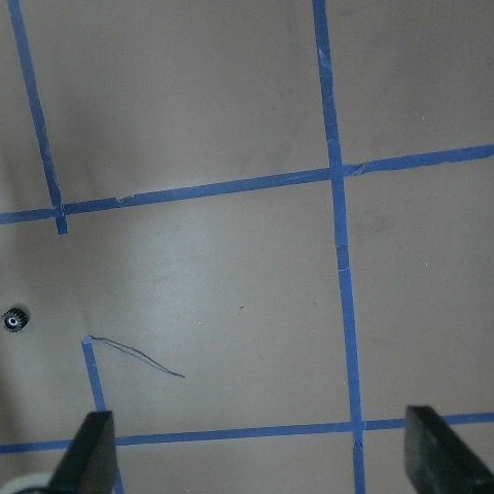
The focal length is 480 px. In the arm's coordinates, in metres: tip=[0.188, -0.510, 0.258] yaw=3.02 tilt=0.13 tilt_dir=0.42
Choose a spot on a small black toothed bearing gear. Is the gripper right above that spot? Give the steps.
Small black toothed bearing gear: pixel (14, 319)
Going straight down, the gripper lands at: (268, 258)
Offset right in the image ≈ -0.240 m
Offset up in the image ≈ -0.059 m
Image right, in the arm's axes = (cos(yaw), sin(yaw)) = (cos(3.02), sin(3.02)) = (-0.993, 0.121)
Image up, in the arm's axes = (-sin(yaw), cos(yaw)) = (-0.121, -0.993)
Move = offset right × image right + offset up × image up = -0.240 × (-0.993, 0.121) + (-0.059) × (-0.121, -0.993) = (0.245, 0.030) m
New position = tip + move = (0.188, -0.510) + (0.245, 0.030) = (0.433, -0.480) m
Length of the move = √(0.245² + 0.030²) = 0.247 m
Lined up (within 0.02 m)? 0.247 ≥ 0.02, so no
